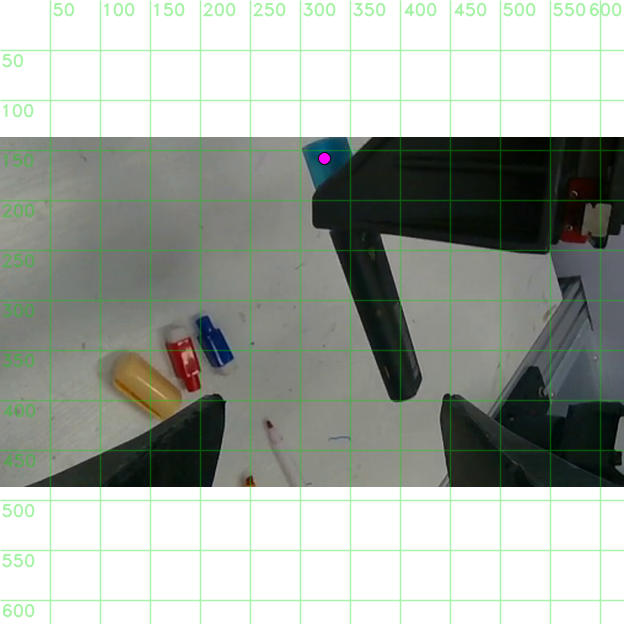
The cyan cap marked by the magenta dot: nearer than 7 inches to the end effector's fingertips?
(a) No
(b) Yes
b

